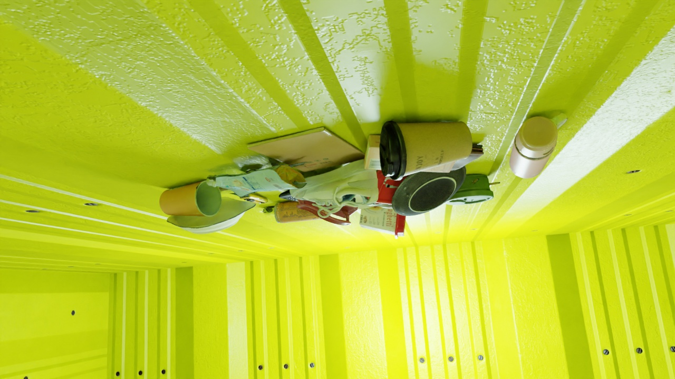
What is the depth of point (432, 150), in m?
0.713
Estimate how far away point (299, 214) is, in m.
1.275
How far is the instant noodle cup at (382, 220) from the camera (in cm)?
134.7
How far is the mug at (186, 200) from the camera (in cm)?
105.4
